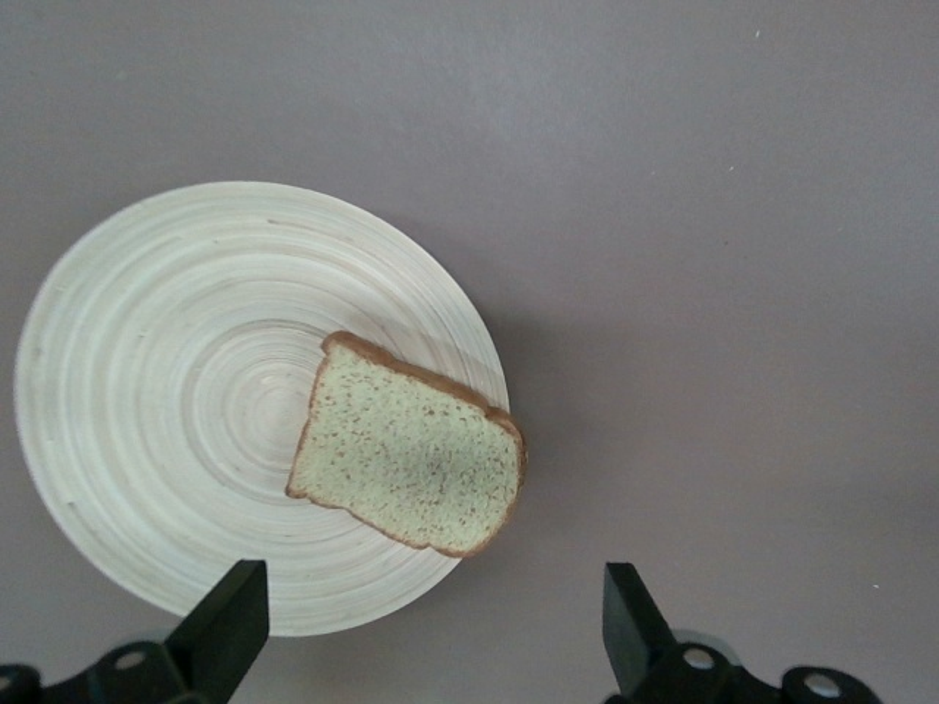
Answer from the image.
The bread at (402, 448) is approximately 14 cm in width.
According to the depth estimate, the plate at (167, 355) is 36 cm from the camera.
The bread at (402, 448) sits 35 cm from the camera.
